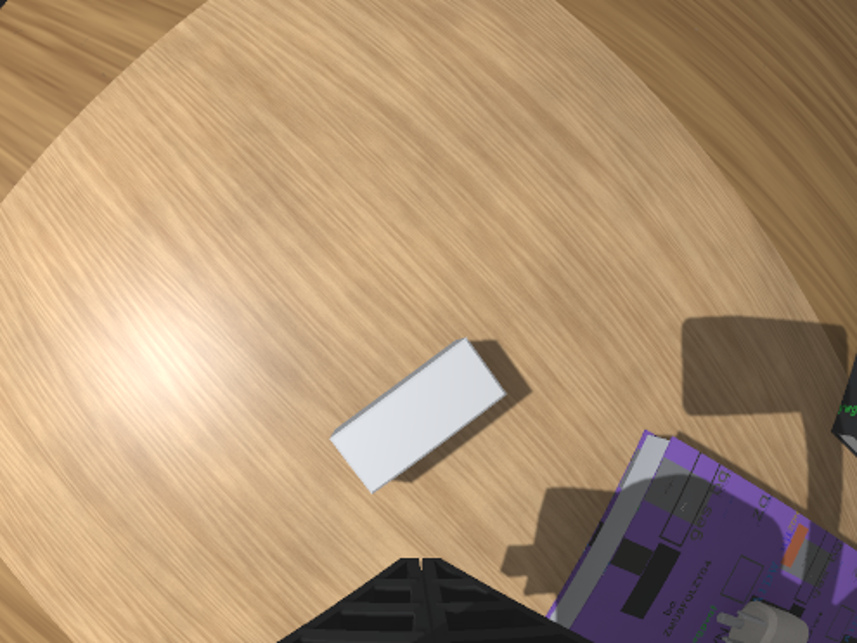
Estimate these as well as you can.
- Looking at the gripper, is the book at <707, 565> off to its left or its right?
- right
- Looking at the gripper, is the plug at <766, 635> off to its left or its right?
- right
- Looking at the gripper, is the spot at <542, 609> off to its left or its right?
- right
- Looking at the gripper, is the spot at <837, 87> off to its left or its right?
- right
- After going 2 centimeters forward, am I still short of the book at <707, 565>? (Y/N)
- Y
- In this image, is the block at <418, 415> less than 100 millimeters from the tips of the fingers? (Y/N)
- Y
